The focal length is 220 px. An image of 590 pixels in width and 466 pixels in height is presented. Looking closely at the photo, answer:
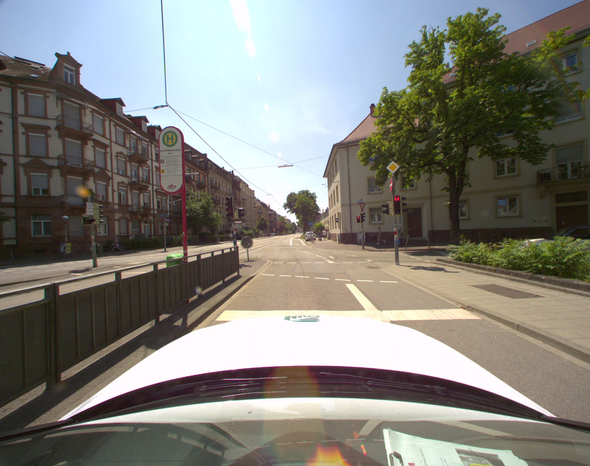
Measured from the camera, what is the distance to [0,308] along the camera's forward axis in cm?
510

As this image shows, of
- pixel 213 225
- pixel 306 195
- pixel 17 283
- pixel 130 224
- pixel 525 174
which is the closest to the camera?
pixel 17 283

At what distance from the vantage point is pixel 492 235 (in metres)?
17.4

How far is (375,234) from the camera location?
22025mm

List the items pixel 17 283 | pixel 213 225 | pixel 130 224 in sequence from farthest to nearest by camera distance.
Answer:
1. pixel 213 225
2. pixel 130 224
3. pixel 17 283

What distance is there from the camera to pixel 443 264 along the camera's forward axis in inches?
350

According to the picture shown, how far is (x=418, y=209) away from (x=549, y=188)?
828 centimetres

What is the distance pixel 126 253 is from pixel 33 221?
8.08 m

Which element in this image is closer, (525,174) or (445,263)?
(445,263)

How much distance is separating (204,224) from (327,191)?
828 inches

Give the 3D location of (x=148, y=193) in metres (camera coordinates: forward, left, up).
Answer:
(31.61, 21.57, 5.44)

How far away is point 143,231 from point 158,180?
3187 centimetres

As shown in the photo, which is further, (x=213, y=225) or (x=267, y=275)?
(x=213, y=225)

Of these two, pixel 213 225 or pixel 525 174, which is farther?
pixel 213 225

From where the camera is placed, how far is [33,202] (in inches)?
793

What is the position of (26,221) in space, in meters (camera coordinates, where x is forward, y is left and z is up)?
(19.96, 24.65, 0.88)

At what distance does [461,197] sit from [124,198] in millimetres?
36573

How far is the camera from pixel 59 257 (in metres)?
18.6

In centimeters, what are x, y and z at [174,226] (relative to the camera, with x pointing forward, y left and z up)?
(3761, 2132, 79)

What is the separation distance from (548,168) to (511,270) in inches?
605

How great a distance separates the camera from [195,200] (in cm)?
3994

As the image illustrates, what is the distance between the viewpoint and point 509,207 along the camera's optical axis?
16.9 metres

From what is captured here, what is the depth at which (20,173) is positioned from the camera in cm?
1980
